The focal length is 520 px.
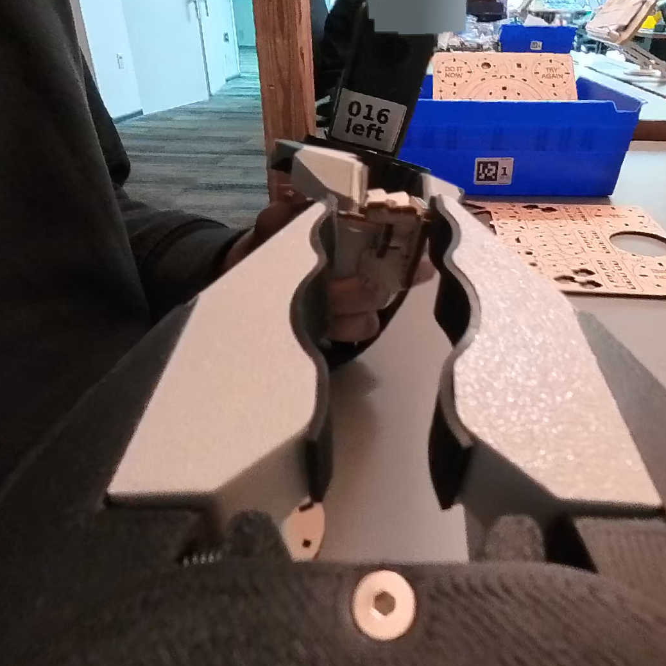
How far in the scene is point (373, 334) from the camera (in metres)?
0.273

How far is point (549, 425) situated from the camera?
72mm

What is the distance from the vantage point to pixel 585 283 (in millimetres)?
363

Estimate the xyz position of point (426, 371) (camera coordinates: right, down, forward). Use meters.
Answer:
(0.056, 0.020, 0.300)

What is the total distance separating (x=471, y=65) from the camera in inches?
24.40

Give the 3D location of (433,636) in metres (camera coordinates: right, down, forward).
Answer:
(0.010, 0.027, 0.052)

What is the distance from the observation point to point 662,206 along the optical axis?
0.486 metres

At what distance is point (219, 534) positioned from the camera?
0.072m

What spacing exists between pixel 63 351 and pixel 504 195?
0.434m

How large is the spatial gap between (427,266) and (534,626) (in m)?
0.203

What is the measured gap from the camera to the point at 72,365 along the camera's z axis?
0.930 feet

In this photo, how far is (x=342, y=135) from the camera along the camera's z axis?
0.290 metres

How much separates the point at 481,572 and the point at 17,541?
52mm

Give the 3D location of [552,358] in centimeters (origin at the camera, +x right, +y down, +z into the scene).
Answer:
(3.6, 0.4, 8.1)

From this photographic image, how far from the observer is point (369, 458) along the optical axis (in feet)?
0.825
